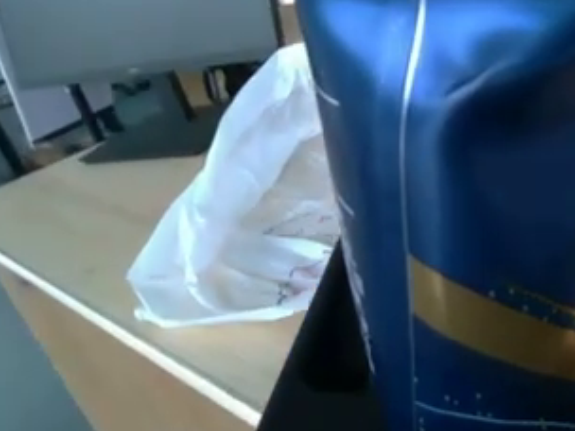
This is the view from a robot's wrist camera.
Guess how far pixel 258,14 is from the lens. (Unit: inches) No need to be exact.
33
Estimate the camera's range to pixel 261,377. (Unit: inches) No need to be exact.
17
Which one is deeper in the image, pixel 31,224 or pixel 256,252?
pixel 31,224
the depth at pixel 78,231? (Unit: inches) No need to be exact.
31
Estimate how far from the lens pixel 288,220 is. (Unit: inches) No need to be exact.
24
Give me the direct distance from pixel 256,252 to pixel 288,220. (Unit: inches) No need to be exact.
3
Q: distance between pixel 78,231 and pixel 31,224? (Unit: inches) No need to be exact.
5
